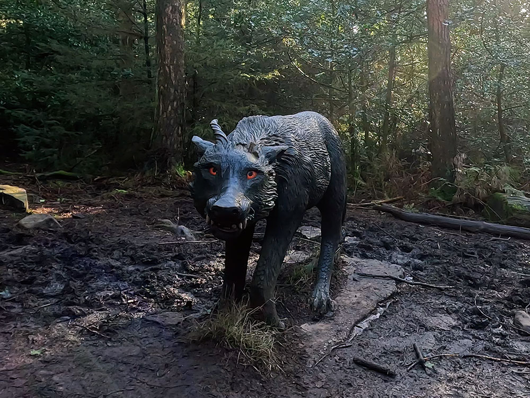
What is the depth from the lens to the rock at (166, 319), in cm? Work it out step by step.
Edges: (146, 320), (184, 317)
Physical size across the line of sight ≈ 30.1 cm
Size in the image = √((184 − 146)² + (320 − 317)²) = 38 px
Focal length ≈ 450 px
Distance from the camera = focal length × physical size ÷ size in the image = 450 × 30.1 ÷ 38 = 356.4 cm
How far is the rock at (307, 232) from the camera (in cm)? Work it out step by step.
Edges: (297, 232), (320, 232)
Physical size across the line of sight ≈ 31.5 cm
Size in the image = 320 − 297 = 23 px
Distance from the camera = focal length × physical size ÷ size in the image = 450 × 31.5 ÷ 23 = 616.3 cm
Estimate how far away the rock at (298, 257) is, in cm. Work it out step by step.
Edges: (285, 256), (310, 256)
Physical size across the line of sight ≈ 28.0 cm
Size in the image = 310 − 285 = 25 px
Distance from the camera = focal length × physical size ÷ size in the image = 450 × 28.0 ÷ 25 = 504.0 cm
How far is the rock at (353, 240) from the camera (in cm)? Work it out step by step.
Edges: (343, 240), (359, 241)
Physical size across the line of sight ≈ 22.0 cm
Size in the image = √((359 − 343)² + (241 − 240)²) = 16 px
Distance from the camera = focal length × physical size ÷ size in the image = 450 × 22.0 ÷ 16 = 618.8 cm
